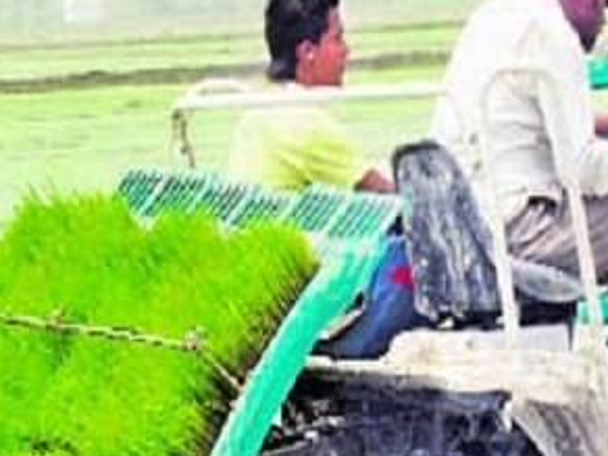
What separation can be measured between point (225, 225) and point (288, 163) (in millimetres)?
269

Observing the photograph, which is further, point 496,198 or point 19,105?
point 19,105

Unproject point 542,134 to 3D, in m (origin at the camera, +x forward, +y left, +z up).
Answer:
(8.37, -0.57, 0.22)

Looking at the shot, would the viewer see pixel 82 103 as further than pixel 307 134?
Yes

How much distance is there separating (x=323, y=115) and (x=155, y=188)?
523mm

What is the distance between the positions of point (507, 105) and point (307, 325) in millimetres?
966

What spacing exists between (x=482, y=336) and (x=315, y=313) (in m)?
0.59

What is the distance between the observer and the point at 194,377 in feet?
25.1

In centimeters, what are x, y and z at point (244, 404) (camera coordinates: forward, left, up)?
(761, 13, -39)

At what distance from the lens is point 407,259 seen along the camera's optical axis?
820cm

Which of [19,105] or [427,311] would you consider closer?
[427,311]

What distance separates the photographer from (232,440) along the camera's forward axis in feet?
24.8

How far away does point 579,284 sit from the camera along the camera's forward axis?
325 inches

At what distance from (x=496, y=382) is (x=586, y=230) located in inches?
17.7

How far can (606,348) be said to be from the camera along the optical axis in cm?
826

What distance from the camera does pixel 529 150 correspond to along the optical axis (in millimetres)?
8353

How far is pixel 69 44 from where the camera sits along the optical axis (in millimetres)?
62844

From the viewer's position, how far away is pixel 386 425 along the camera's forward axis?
8.19 metres

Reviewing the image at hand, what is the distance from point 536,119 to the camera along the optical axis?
836 centimetres

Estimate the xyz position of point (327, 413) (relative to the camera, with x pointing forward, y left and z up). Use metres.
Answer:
(8.26, -0.06, -0.44)

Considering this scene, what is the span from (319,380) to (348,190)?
0.46 metres
